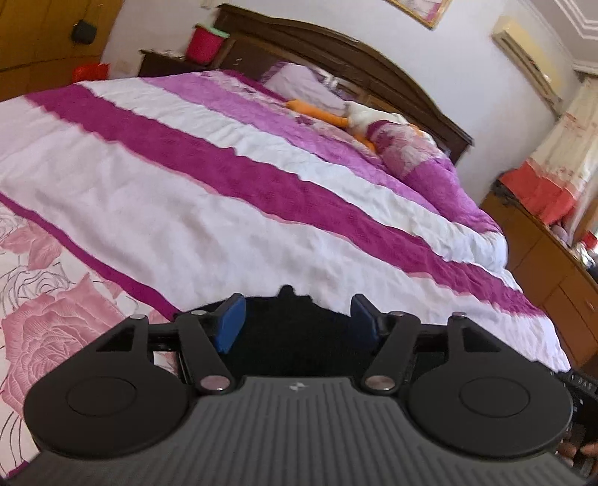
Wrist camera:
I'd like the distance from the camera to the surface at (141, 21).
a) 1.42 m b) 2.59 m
a
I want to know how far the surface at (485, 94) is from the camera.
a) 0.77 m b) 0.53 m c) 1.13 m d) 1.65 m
d
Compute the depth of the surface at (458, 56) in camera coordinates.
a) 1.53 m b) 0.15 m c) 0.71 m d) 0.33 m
a
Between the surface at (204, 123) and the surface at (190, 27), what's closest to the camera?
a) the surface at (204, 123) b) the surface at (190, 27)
a
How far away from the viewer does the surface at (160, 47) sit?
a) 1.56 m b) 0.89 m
a
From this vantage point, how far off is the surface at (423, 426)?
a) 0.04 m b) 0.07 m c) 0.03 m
a
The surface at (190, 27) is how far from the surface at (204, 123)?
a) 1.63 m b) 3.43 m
a
